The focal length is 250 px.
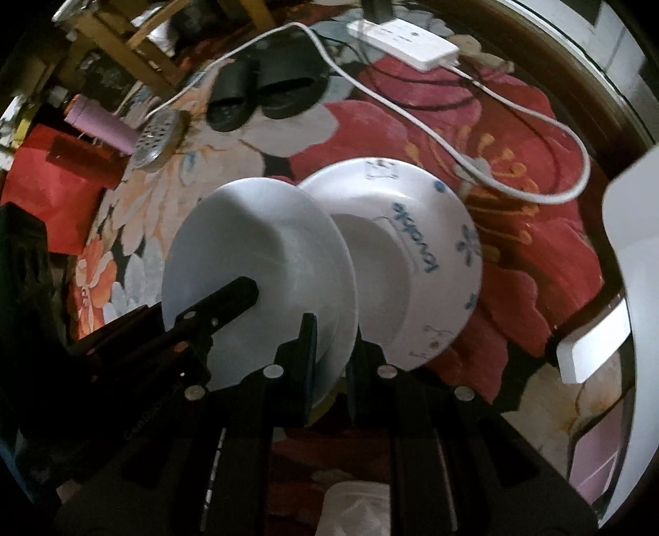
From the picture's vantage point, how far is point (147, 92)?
19.95 inches

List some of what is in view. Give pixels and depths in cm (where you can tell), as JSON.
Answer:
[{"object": "plain white plate", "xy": [263, 264], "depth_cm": 15.1}, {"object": "bottle", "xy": [101, 123]}, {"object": "blue-flowered bowl", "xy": [436, 256], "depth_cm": 20.5}, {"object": "bag", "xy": [49, 185]}]

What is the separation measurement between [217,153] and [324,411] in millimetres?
378

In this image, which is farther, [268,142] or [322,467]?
[268,142]

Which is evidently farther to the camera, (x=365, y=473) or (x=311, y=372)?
(x=365, y=473)

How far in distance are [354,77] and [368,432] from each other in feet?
1.49

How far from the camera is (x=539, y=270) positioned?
196 millimetres

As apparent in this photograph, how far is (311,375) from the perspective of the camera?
0.265 ft

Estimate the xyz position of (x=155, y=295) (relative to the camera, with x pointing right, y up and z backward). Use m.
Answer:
(-0.269, -0.053, -0.332)

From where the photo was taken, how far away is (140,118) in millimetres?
461

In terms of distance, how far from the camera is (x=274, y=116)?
311mm

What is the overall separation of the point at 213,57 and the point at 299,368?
691 mm

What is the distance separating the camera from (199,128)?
1.207ft

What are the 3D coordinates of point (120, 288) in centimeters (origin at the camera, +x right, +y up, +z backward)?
(-39.2, -5.0, -36.7)

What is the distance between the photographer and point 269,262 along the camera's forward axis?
0.493ft

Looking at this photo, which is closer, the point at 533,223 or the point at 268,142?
the point at 533,223

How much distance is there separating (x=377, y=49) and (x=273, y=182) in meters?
0.38

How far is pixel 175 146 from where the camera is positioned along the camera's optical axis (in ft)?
1.21
